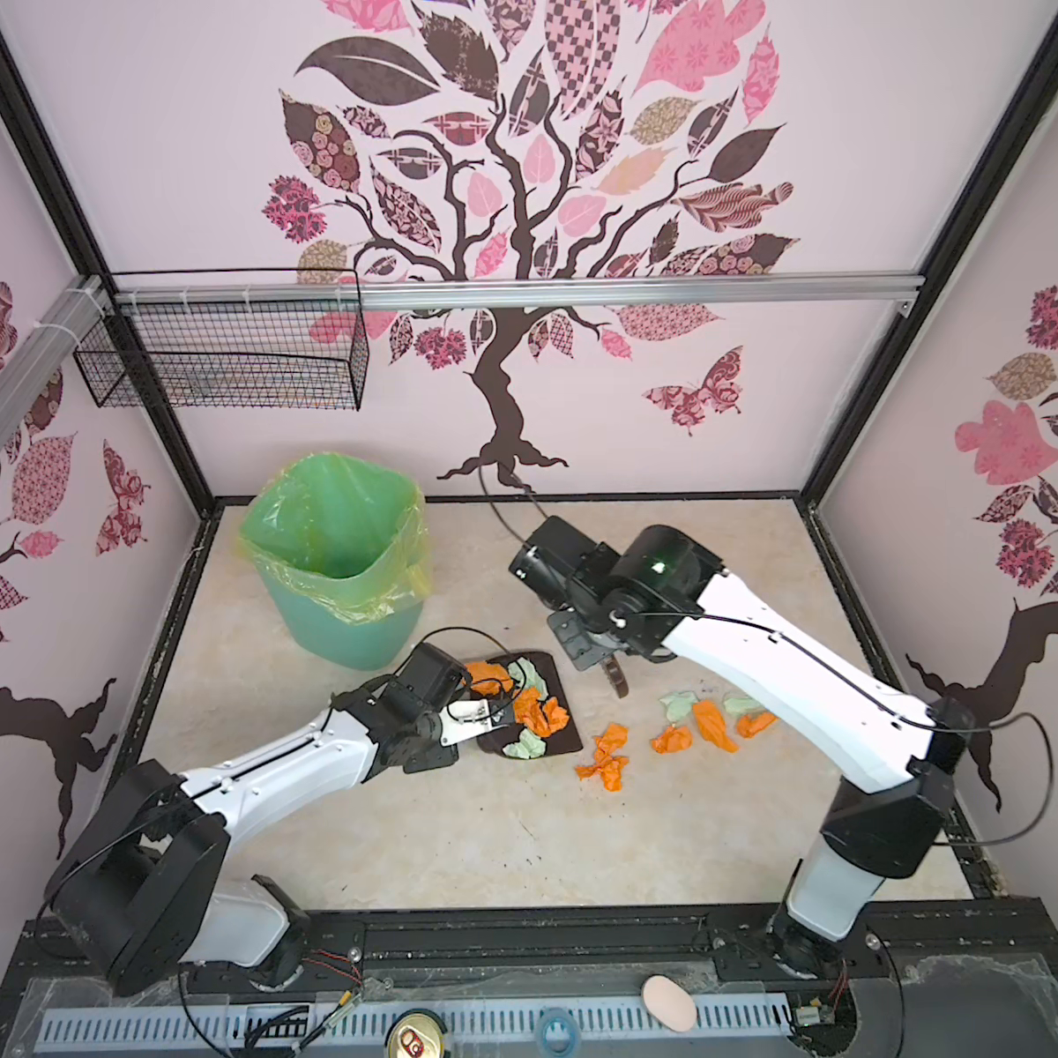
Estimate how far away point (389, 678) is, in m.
0.711
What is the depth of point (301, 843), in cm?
84.5
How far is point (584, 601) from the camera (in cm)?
52.0
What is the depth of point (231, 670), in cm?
100.3
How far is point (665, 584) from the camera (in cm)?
46.8
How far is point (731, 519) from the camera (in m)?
1.227
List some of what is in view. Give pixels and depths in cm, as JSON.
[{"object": "orange scrap", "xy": [607, 745], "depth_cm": 90.1}, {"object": "green bin with liner", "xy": [339, 545], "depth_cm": 107.5}]
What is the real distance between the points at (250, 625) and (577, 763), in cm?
56.3
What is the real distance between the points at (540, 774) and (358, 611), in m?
0.343
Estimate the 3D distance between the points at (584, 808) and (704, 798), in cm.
16.6
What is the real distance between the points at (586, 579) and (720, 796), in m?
0.526
